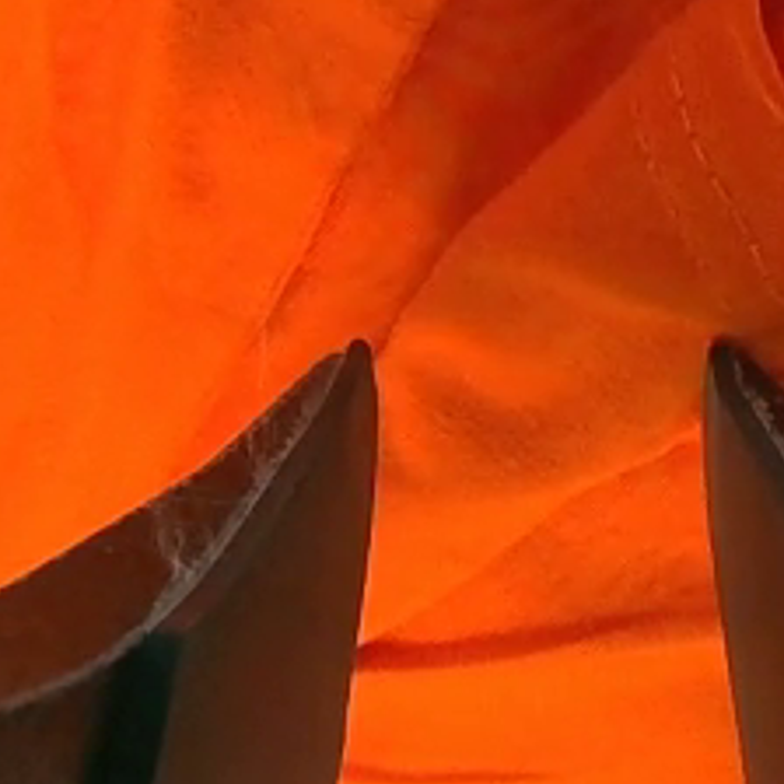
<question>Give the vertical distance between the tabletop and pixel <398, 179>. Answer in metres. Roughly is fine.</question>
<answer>Around 0.00 meters</answer>
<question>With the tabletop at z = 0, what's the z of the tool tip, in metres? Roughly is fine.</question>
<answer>Around 0.02 meters</answer>
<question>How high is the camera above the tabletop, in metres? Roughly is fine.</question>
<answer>Around 0.13 meters</answer>
